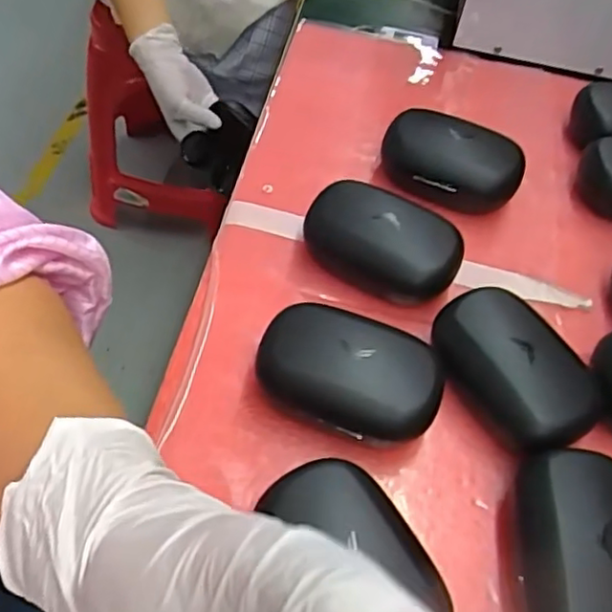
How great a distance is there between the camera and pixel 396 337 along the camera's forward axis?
0.997 feet

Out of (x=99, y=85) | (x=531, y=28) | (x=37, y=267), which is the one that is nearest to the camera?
(x=37, y=267)

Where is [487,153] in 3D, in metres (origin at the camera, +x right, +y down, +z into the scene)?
(0.108, -0.091, 0.383)

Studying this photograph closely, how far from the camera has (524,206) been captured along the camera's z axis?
0.416 metres

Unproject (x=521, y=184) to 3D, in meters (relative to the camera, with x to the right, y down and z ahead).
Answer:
(0.141, -0.080, 0.421)

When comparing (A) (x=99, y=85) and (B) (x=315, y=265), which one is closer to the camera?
(B) (x=315, y=265)

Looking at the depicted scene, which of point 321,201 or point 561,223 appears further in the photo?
point 561,223

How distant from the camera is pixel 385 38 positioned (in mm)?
525

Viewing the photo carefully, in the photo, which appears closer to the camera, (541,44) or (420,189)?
(420,189)

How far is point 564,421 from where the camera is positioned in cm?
28.8

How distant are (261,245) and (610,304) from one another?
203 millimetres

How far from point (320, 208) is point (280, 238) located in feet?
0.105

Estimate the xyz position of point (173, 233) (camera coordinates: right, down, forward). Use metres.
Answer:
(-0.289, -0.158, 1.407)

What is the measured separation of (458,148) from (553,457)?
19.2 centimetres

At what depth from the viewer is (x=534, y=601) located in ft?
0.818

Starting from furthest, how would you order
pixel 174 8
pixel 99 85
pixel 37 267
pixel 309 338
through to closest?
pixel 99 85
pixel 174 8
pixel 309 338
pixel 37 267

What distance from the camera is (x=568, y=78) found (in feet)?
1.590

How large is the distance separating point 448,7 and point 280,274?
0.339 meters

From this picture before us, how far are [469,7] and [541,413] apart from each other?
355 millimetres

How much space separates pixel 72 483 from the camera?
6.98 inches

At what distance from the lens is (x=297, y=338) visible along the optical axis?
30.3 centimetres

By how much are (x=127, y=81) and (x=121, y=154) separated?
48.1cm

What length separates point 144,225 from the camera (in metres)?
1.404
